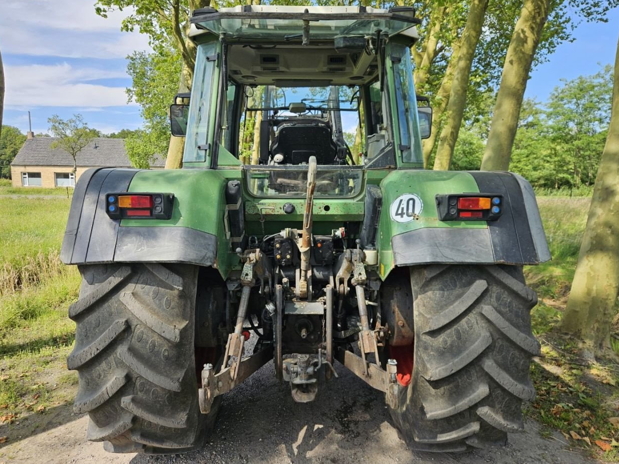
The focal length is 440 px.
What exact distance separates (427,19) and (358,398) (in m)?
16.2

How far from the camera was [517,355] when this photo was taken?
2.30 m

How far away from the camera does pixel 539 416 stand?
134 inches

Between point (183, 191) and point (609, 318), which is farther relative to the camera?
point (609, 318)

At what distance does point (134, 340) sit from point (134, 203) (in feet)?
2.27

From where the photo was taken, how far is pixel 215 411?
9.37 ft

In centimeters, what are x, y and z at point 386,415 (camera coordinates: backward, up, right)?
(-329, -136, 57)

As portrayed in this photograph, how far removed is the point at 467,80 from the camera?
9.94 meters

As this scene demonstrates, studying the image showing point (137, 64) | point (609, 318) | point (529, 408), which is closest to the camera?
point (529, 408)

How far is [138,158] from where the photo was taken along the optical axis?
120ft

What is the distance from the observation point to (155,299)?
2266 mm

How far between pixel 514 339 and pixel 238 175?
6.30ft

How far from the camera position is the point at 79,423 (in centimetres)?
326

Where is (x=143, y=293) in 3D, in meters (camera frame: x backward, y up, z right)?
(-2.27, -0.31, -0.85)

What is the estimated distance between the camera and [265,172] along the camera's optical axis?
3.11 m

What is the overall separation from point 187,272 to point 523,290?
1751 millimetres

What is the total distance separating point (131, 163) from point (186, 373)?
43936mm

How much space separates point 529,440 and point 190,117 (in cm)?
325

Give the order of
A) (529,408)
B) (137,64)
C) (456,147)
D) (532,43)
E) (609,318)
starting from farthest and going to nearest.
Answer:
(456,147), (137,64), (532,43), (609,318), (529,408)

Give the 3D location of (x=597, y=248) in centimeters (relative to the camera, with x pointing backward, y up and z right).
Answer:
(-440, -16, 285)

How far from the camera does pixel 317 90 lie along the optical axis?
14.1ft

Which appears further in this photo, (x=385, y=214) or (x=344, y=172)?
(x=344, y=172)
